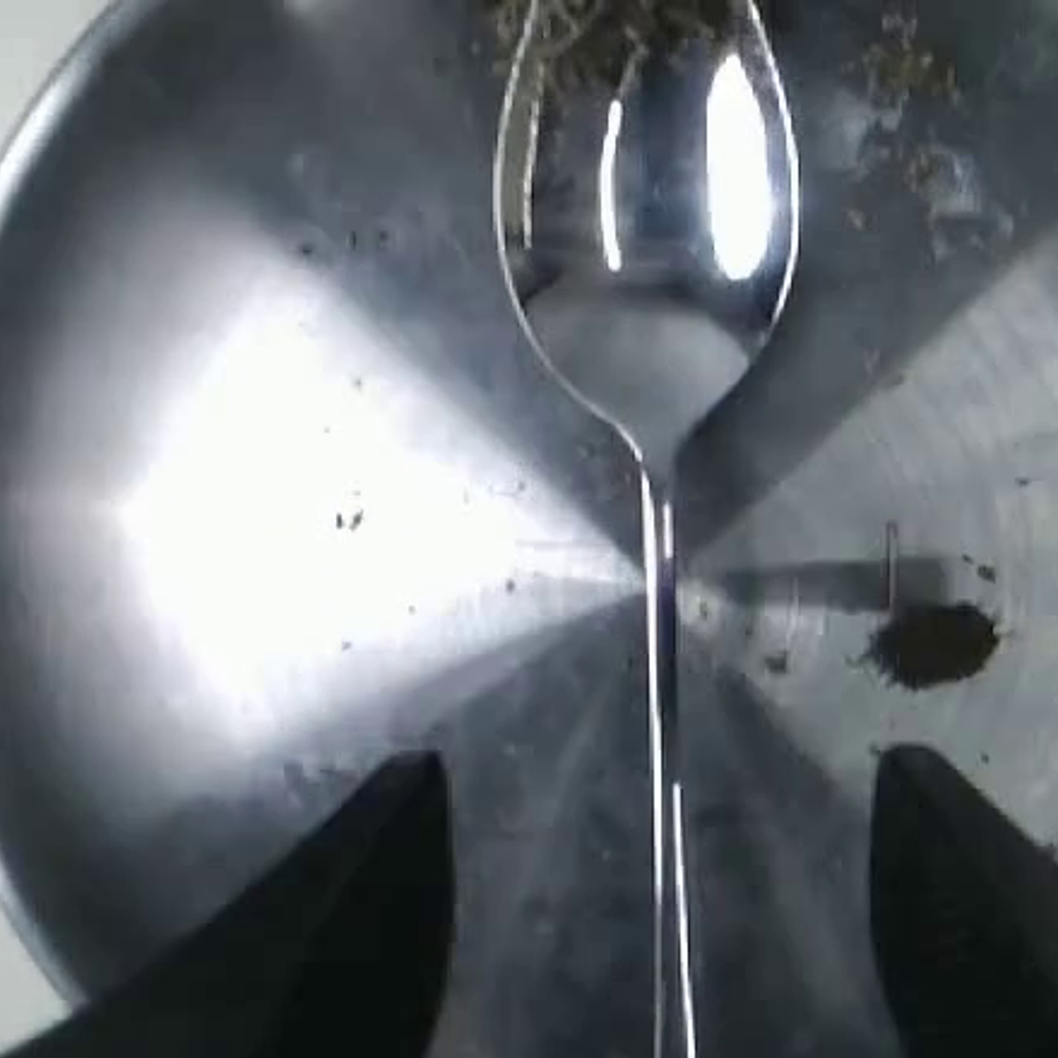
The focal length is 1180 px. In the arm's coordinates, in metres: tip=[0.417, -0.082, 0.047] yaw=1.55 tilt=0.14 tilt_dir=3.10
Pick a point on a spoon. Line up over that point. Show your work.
Spoon: at (645, 167)
Where the gripper would land: (655, 660)
Gap right in the image: about -0.001 m
Gap up in the image: about 0.068 m
Image right, in the arm's axes = (cos(yaw), sin(yaw)) = (cos(1.55), sin(1.55)) = (0.021, 1.000)
Image up, in the arm's axes = (-sin(yaw), cos(yaw)) = (-1.000, 0.021)
Move = gap right * image right + gap up * image up = -0.001 * (0.021, 1.000) + 0.068 * (-1.000, 0.021) = (-0.068, 0.000) m
New position = tip + move = (0.417, -0.082) + (-0.068, 0.000) = (0.349, -0.082) m
Distance to move = sqrt((-0.068)^2 + 0.000^2) = 0.068 m
Already lined up (within 0.02 m)? 0.068 >= 0.02, so no
